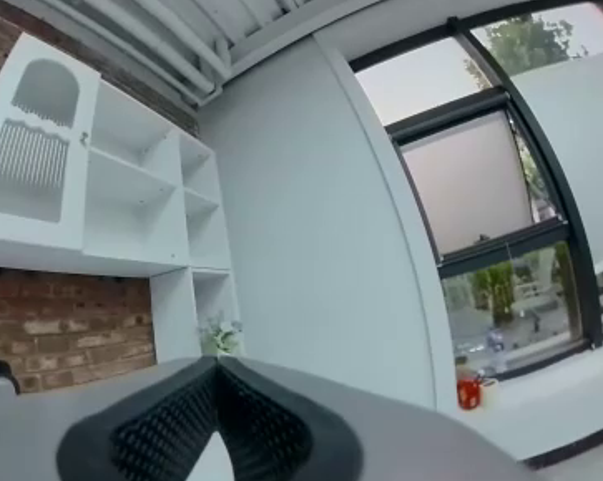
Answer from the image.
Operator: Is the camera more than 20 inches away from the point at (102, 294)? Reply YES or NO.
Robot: YES
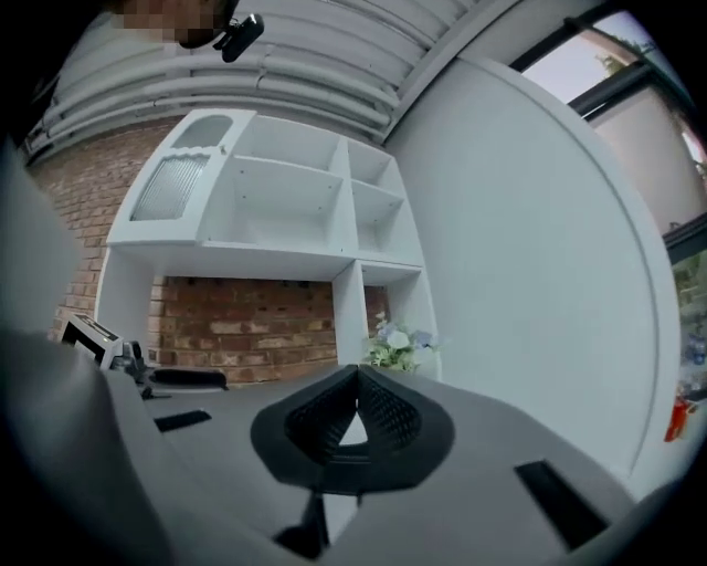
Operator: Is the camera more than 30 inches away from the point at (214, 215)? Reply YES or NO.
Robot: NO
